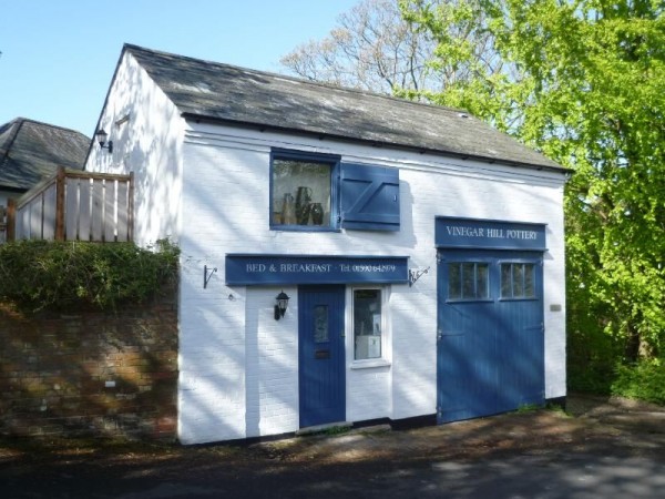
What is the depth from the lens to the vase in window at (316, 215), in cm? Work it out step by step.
Edges: (317, 202), (317, 225)
Physical size across the view ≈ 37.0 cm
Apparent size = 225 - 202 = 23 px
Focal length ≈ 720 px
Distance from the camera = focal length · physical size / apparent size = 720 · 37.0 / 23 = 1158.3 cm
